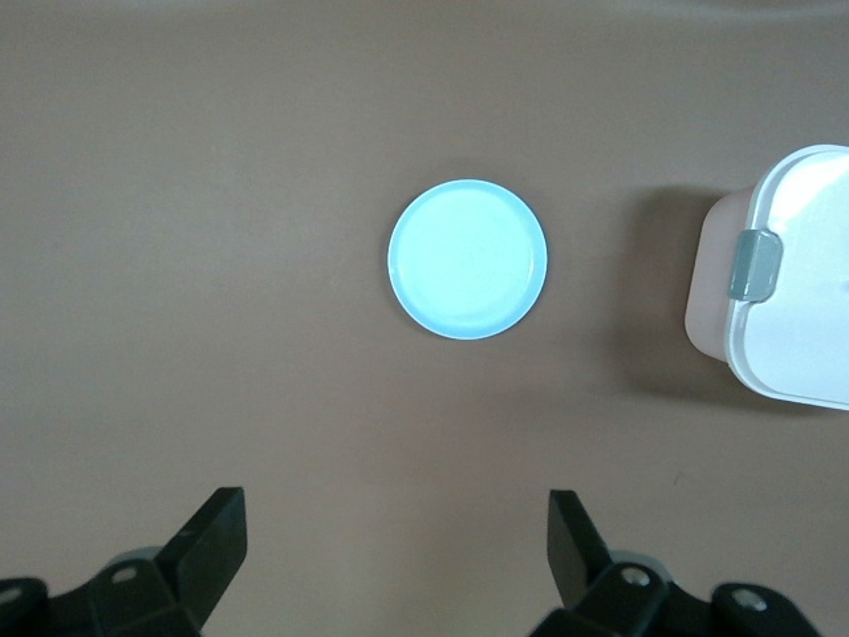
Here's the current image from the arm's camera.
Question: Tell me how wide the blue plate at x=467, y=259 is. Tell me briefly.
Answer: Maybe 188 millimetres.

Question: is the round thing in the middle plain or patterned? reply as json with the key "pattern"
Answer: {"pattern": "plain"}

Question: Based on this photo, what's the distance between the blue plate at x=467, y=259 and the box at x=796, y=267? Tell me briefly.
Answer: Somewhere around 328 millimetres.

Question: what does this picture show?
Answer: a light blue round plate and a white lidded container on a plain greyish-brown surface, with two black gripper fingers at the bottom.

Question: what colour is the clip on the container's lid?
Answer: grey-blue

